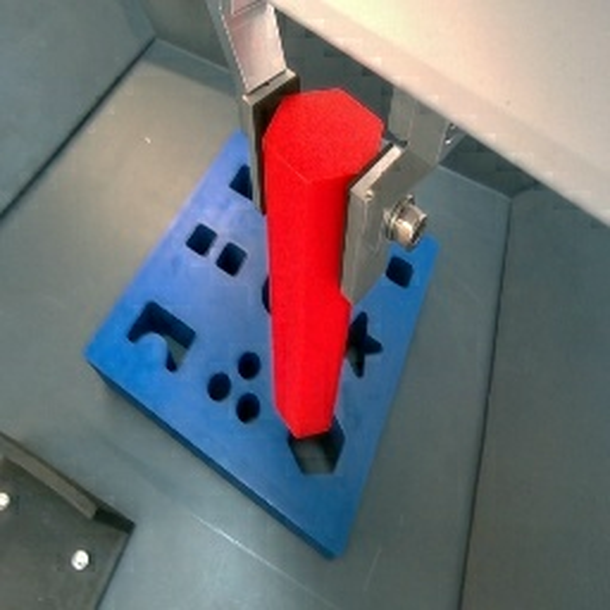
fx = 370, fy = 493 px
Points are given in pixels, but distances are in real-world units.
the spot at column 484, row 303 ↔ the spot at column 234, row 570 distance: 12.1 in
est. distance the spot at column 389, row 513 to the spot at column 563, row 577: 4.7 in
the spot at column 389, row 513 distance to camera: 12.1 in
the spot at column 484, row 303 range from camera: 15.3 in
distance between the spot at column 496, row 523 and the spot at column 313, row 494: 5.9 in
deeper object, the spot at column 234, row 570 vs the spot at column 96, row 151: The spot at column 96, row 151
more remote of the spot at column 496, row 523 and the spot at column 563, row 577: The spot at column 496, row 523
